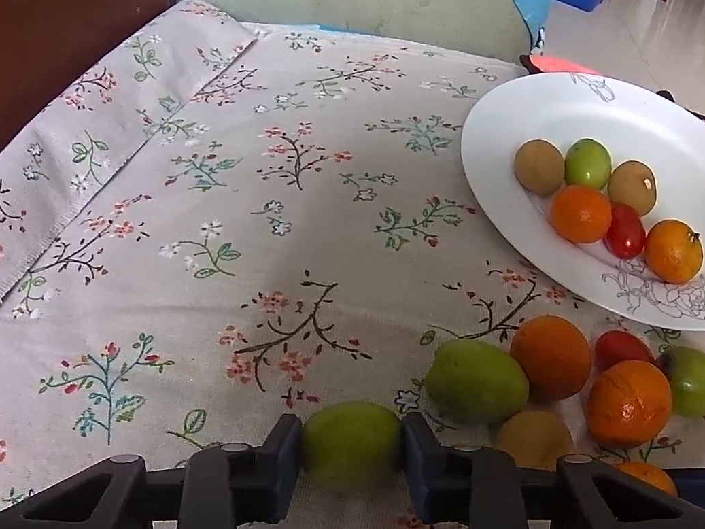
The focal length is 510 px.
Query: Which way should I slide the picture under the crop box to centre the floral cloth seen at [239, 228], right or left?
Result: right
Query: If the image were mistakenly rotated 180 degrees, which side of centre would the floral cloth seen at [239, 228] land on, left or right?
Result: right
